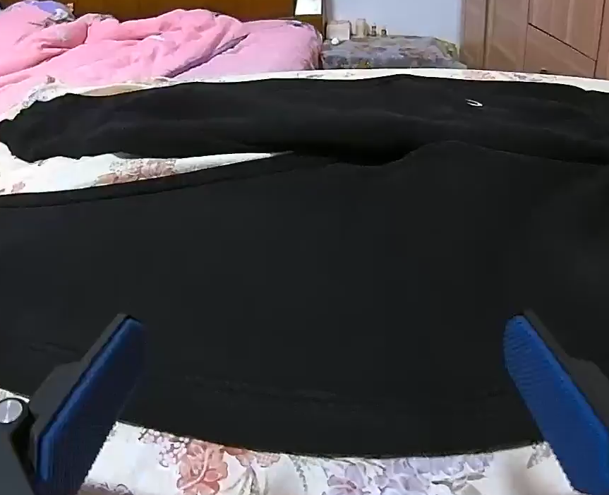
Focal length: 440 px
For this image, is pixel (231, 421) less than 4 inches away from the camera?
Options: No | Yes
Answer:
No
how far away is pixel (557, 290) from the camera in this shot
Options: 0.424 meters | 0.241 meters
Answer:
0.241 meters
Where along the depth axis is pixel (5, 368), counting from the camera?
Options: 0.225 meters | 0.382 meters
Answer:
0.225 meters
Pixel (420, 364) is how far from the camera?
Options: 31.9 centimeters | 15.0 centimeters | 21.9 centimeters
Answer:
21.9 centimeters
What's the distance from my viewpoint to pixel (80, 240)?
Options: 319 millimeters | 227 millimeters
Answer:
319 millimeters
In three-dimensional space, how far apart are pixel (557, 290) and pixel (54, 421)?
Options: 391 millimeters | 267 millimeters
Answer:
267 millimeters
